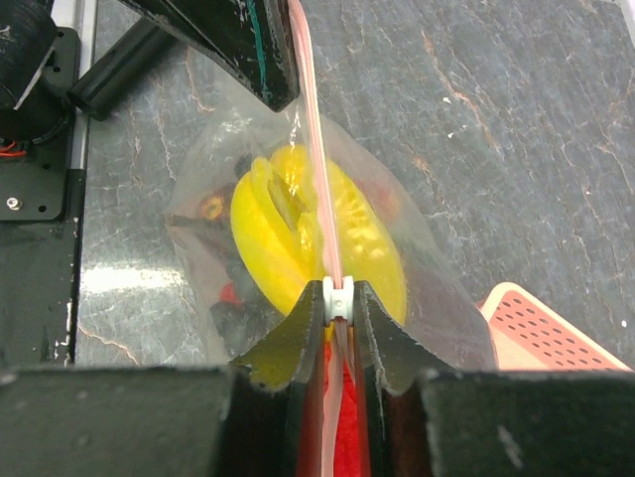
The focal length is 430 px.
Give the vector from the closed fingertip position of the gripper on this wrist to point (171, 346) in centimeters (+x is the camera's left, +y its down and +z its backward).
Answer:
(13.3, 7.5, -22.6)

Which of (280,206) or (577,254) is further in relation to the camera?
(577,254)

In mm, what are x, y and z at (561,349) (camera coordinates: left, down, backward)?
(-226, 103, -381)

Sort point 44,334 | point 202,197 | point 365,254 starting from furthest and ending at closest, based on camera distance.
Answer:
point 202,197 → point 44,334 → point 365,254

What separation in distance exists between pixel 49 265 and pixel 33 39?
0.177 meters

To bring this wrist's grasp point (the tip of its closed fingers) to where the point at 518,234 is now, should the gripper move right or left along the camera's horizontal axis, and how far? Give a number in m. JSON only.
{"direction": "right", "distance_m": 0.217}

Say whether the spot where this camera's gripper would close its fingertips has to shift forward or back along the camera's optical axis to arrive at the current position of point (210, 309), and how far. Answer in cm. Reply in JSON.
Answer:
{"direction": "forward", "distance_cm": 24.1}

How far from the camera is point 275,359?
81 mm

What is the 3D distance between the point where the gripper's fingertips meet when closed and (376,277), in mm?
28

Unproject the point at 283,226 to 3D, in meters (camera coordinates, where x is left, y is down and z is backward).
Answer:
(0.014, -0.005, -0.176)

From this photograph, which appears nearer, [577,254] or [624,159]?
[577,254]

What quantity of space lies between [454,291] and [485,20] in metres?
0.372

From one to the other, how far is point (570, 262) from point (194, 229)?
0.405 m

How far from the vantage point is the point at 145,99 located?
1.433ft

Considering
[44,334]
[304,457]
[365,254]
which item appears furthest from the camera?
[44,334]

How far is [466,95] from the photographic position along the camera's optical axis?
0.508 metres

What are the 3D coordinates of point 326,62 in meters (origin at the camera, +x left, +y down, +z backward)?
(-0.012, -0.200, -0.487)

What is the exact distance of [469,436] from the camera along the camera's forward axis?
3.0 centimetres

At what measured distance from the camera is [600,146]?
0.523m

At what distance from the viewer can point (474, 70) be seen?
52.2 centimetres

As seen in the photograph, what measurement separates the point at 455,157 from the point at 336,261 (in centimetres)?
38.1

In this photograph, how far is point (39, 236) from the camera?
1.250 feet

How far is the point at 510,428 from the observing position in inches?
1.20

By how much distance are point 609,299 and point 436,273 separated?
0.213m

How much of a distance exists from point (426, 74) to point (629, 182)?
29.3 centimetres

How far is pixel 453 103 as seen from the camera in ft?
1.644

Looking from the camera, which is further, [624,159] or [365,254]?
[624,159]
